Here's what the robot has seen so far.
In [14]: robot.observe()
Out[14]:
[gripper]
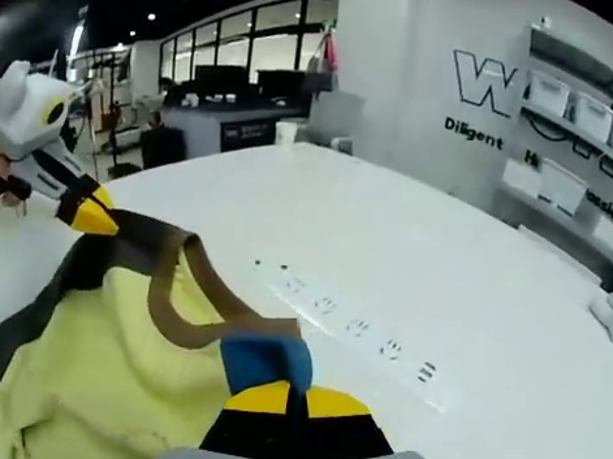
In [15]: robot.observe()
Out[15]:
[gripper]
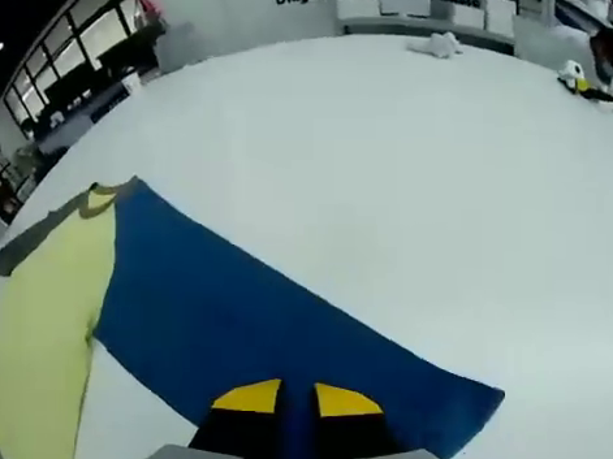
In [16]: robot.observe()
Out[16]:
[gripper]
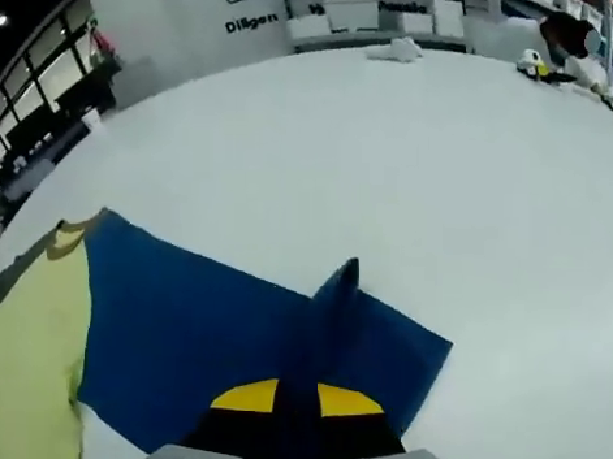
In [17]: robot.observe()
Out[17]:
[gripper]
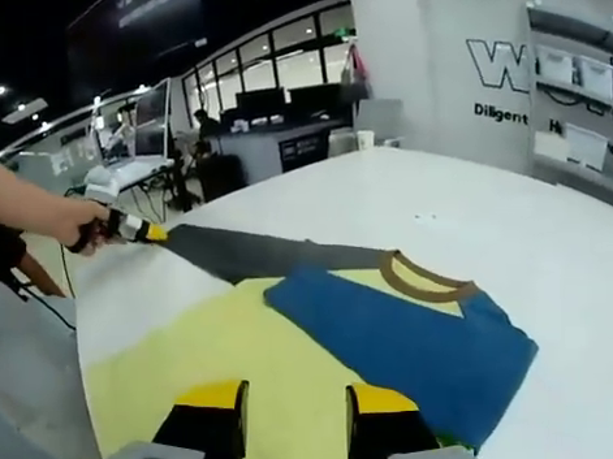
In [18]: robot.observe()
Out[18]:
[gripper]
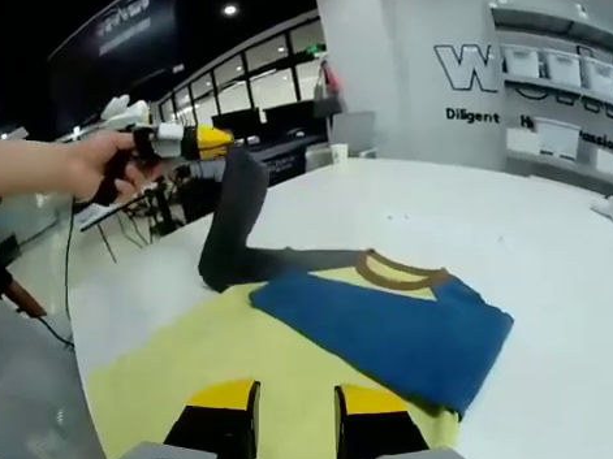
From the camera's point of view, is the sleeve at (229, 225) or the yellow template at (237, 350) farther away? The sleeve
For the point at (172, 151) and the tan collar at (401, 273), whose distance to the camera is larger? The tan collar at (401, 273)
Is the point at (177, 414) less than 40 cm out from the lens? Yes
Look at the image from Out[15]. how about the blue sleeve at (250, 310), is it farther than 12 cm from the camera Yes
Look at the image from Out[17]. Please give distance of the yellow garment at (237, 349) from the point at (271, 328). 4.5 cm
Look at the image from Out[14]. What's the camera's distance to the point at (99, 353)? 16.9 cm
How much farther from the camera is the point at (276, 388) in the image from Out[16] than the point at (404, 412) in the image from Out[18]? 2.2 cm
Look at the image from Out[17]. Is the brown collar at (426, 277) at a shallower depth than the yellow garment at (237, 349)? No
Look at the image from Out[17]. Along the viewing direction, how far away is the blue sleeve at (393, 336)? 25.5 cm
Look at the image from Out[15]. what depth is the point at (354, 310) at 16.9 cm
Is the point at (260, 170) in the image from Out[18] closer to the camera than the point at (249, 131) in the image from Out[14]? Yes
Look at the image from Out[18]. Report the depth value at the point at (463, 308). 27.2 cm
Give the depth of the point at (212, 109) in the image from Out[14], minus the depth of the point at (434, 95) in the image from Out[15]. 168.7 cm
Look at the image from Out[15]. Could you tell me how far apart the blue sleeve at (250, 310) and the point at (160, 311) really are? 7.6 cm
